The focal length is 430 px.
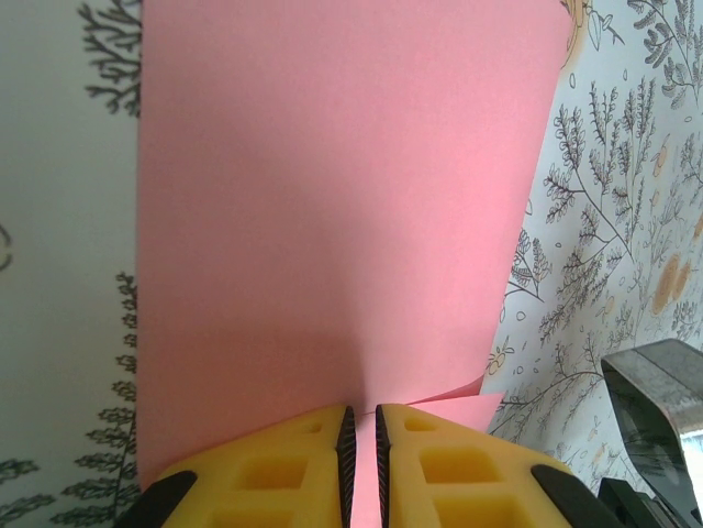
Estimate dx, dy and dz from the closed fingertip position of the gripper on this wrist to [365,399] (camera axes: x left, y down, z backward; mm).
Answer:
(0, -4, -3)

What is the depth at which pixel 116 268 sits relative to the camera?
55 millimetres

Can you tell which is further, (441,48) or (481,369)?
(481,369)

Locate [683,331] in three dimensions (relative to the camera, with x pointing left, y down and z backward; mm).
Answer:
(-270, 55, -348)

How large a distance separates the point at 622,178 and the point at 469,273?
9.8cm

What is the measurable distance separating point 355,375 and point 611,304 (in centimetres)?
16.0

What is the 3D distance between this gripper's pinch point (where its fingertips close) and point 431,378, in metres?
0.026

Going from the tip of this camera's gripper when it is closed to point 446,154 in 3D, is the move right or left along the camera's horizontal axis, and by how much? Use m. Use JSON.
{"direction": "right", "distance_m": 0.018}

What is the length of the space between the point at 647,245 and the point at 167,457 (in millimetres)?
231

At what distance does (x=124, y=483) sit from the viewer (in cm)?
6.4

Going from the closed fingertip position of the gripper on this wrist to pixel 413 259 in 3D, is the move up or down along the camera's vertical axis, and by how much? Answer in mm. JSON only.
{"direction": "up", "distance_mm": 36}

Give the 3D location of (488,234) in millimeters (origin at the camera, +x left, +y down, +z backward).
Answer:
(-35, -8, -111)

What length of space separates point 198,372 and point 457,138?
0.229 feet

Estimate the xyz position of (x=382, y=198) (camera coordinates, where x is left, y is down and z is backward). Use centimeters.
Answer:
(-0.5, -1.3, -8.3)

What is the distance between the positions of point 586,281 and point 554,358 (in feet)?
0.108

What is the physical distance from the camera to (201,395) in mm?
68

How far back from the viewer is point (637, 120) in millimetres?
159

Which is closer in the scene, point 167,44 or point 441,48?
point 167,44

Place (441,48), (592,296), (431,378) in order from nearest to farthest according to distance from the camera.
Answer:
(441,48) → (431,378) → (592,296)

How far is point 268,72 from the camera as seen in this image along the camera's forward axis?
6.1cm

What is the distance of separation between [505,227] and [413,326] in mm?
40

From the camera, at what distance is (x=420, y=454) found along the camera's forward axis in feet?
0.221

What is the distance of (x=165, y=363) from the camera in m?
0.063

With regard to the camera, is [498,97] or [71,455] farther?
[498,97]

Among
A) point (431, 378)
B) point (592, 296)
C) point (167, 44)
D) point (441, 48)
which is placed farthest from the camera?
point (592, 296)

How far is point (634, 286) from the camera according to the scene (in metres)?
0.216

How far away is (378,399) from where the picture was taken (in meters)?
0.100
